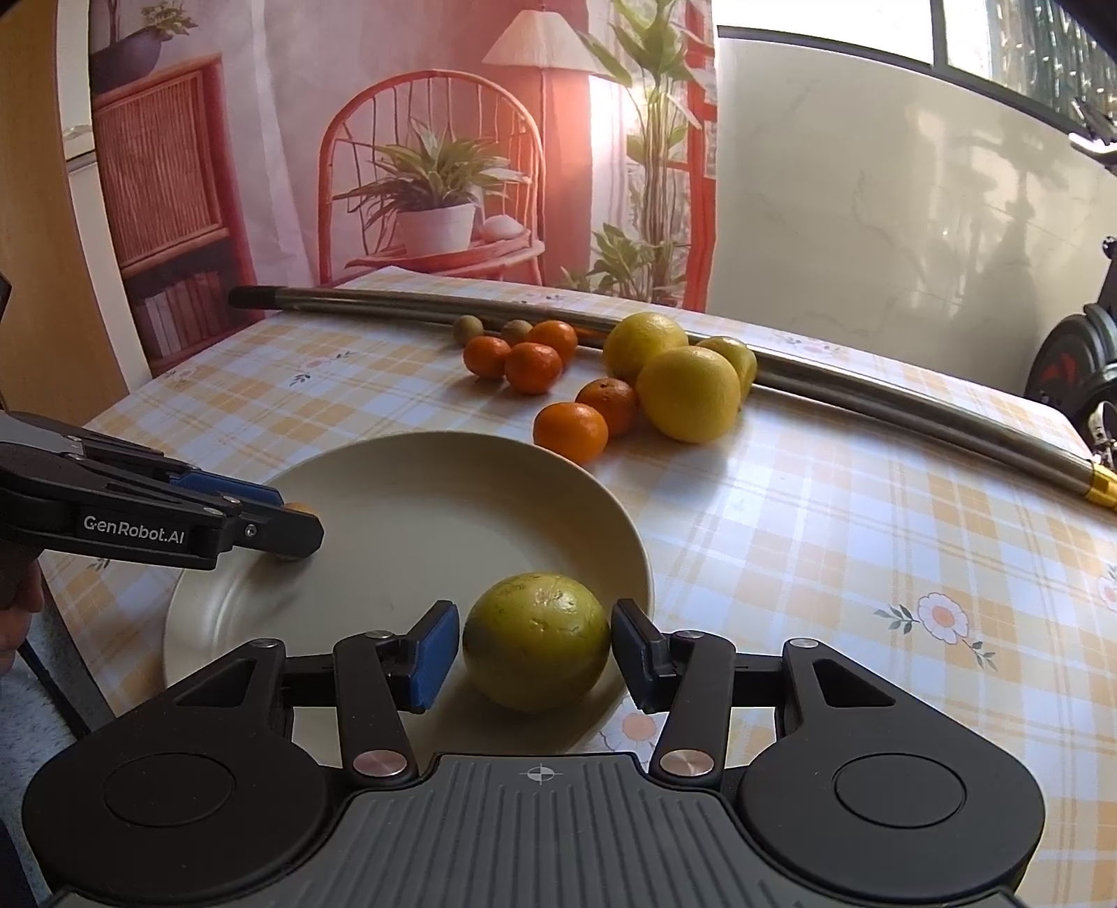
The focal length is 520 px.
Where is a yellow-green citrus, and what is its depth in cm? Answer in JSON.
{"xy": [536, 641], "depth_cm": 12.8}
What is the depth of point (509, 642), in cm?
13.0
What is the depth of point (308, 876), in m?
0.04
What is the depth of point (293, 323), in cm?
51.8
